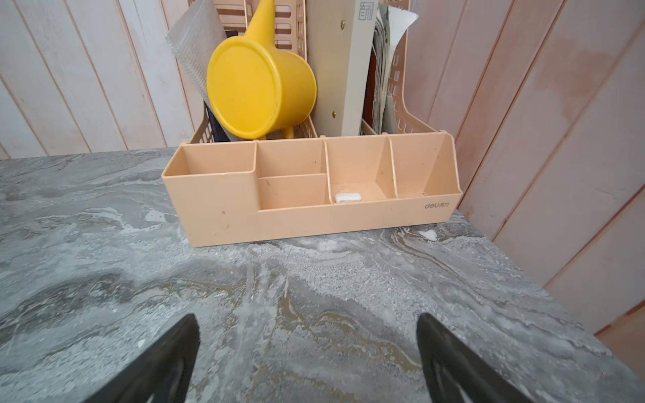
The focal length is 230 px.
**For the fingers to point straight at the yellow jug near (260, 90), how much horizontal and vertical travel is needed?**
Left 5.6cm, up 7.7cm

**Check whether the end effector's approach axis comes within 3cm of the beige desk organiser near (313, 223). Reply YES or NO.**
NO

**Along the tool's pointing axis, how far past the tip is the yellow jug near (260, 90)?**
~20.4cm

**Need depth of the beige desk organiser near (313, 223) from the camera.**
~26.9cm

